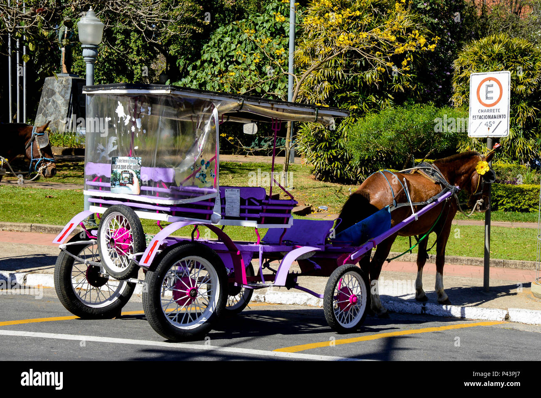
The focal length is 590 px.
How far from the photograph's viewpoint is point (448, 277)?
9.90m

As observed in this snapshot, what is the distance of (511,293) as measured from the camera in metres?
8.70

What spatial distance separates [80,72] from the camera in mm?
30875

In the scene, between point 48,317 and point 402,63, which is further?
point 402,63

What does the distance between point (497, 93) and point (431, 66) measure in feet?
51.8

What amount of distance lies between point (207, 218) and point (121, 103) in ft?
4.99

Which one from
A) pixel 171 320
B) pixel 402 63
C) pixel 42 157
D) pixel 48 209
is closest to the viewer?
pixel 171 320

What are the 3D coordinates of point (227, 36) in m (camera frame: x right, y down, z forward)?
(-1.96, -7.32, 26.67)

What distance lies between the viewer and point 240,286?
6316mm

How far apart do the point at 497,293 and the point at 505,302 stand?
0.59 m

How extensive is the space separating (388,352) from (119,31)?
1052 inches

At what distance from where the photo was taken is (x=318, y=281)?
9172 millimetres

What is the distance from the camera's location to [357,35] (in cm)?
1752

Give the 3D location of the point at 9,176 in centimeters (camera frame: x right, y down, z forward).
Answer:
(-750, -66, 1698)

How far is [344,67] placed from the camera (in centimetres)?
1905

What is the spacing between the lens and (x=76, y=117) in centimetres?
2398

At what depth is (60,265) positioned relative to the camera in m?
6.49

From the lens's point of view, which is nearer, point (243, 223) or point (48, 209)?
point (243, 223)

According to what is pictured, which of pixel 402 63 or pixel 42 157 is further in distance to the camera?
pixel 402 63

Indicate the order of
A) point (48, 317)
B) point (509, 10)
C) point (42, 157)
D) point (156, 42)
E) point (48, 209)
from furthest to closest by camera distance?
point (509, 10), point (156, 42), point (48, 209), point (42, 157), point (48, 317)

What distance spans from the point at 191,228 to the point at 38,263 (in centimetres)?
443

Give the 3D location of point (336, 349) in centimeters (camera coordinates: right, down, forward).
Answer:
(65, 148, 580)

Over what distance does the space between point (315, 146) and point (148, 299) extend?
14.6 m
